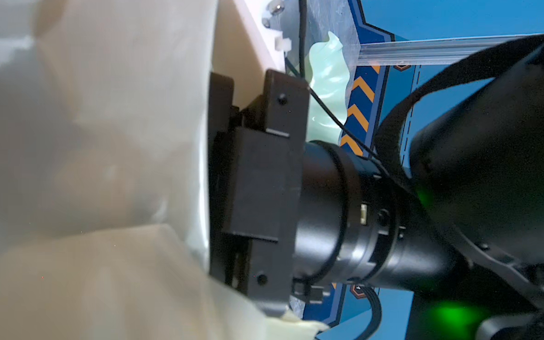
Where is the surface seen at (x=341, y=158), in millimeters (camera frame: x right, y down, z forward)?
(26, -4, 126)

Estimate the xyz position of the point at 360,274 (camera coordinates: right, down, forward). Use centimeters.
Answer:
(3.4, 3.9, 12.8)

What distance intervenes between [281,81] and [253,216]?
0.034m

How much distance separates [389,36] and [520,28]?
0.259 meters

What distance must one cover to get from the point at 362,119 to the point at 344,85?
383 mm

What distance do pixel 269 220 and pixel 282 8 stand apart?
9.7 cm

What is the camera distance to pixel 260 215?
0.275ft

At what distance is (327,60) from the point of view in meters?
0.497

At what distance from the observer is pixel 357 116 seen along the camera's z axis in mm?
947

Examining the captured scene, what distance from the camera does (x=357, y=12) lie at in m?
0.793

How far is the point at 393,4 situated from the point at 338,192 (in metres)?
0.752

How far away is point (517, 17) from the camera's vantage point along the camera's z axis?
69.7 centimetres

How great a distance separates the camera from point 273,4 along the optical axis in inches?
5.32

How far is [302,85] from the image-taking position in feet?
0.287

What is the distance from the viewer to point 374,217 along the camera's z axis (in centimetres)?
12.4

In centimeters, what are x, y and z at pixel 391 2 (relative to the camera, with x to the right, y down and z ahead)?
(26.0, -35.2, 72.9)

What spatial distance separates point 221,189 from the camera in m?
0.080
